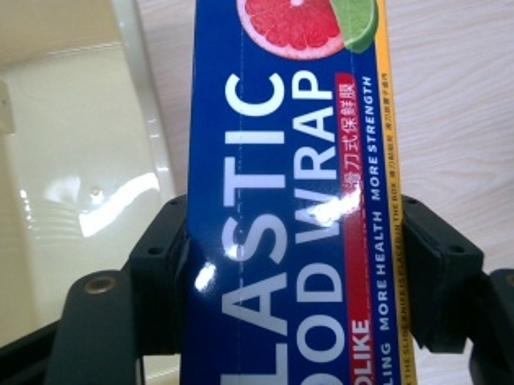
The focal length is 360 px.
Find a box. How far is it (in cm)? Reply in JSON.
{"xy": [286, 123], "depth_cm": 8.7}
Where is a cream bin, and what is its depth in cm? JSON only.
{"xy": [75, 163], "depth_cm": 33.8}
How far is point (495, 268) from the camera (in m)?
0.389
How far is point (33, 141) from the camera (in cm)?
33.5
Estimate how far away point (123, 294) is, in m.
0.065
